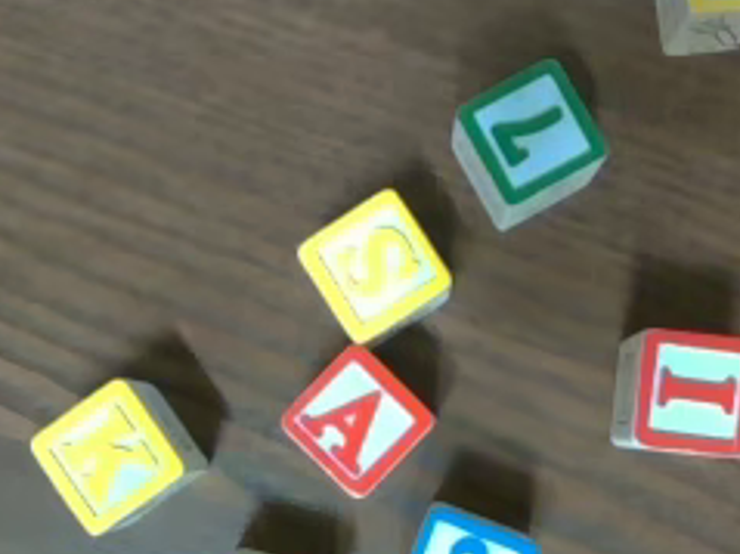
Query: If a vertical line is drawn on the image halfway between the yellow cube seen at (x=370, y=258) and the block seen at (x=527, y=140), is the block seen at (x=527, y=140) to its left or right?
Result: right
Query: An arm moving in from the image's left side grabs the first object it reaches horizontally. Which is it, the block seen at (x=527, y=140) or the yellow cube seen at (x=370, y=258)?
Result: the yellow cube
